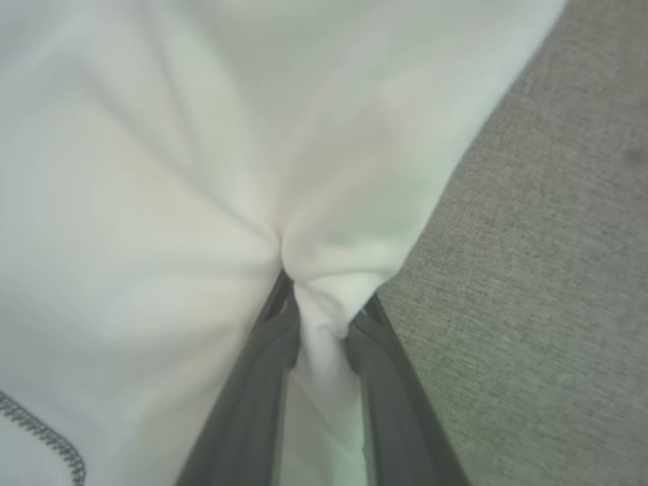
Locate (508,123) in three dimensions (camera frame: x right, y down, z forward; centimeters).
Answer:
(5.7, -3.7, 10.4)

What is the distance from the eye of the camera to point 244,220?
0.329ft

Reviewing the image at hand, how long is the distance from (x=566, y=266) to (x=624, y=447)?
58mm

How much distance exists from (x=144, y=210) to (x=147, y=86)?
0.125 feet

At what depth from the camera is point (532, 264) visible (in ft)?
0.34

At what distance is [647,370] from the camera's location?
10.0 centimetres

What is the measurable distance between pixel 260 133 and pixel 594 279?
4.31 inches

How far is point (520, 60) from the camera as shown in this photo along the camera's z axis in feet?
0.34

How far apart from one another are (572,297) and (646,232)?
3.0cm

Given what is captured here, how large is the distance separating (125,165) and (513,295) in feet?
0.41

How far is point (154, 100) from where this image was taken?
0.325ft

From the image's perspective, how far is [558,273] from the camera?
0.334 feet

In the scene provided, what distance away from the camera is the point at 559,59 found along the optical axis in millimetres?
105

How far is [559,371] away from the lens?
0.10m

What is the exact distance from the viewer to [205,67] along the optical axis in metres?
0.10

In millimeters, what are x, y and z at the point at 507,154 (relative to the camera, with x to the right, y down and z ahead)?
(56, -27, 104)

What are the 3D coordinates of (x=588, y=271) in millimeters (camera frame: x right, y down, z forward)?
(80, 9, 101)

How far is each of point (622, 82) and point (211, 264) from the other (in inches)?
5.48
